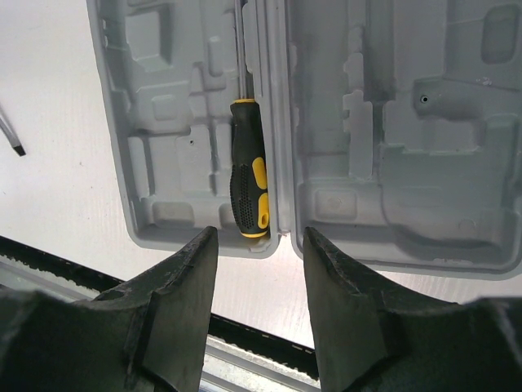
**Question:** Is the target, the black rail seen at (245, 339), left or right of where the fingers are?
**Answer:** Should be left.

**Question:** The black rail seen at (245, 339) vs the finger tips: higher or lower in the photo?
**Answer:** In the photo, the black rail seen at (245, 339) appears lower than the finger tips.

